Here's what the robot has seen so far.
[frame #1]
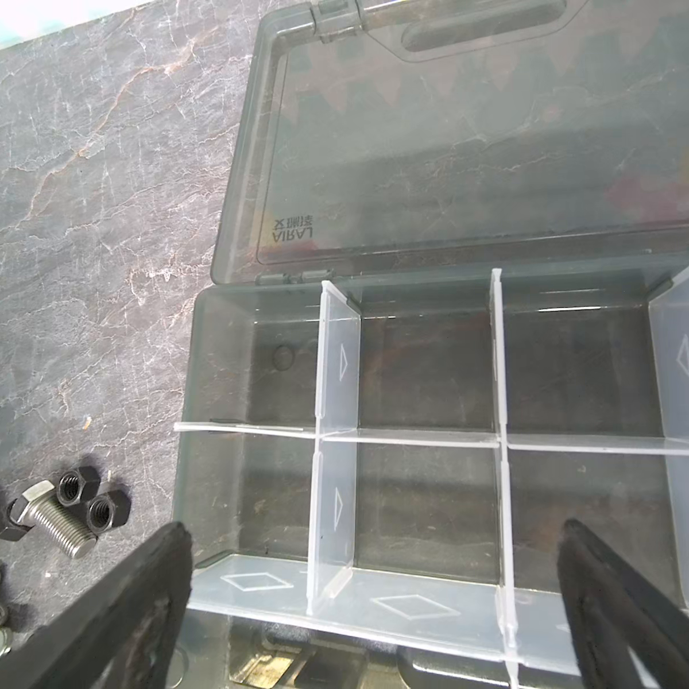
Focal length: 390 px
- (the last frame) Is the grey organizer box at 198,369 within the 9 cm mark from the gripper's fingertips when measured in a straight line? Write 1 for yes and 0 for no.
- 0
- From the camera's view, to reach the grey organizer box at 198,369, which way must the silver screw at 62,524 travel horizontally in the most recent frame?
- right
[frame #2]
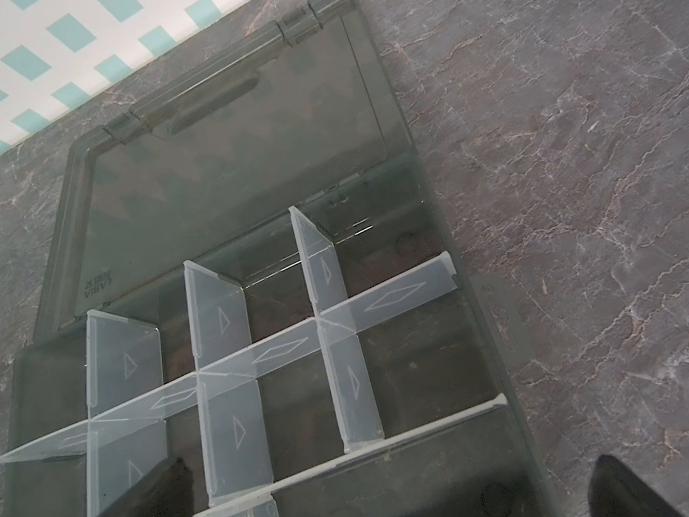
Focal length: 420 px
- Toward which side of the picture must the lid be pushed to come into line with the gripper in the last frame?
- right
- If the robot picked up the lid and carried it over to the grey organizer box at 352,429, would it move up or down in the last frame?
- down
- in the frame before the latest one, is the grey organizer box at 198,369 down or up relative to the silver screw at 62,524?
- up
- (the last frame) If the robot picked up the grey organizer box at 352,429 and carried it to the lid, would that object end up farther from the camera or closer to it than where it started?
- farther
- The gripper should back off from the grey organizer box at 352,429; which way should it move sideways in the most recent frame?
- right
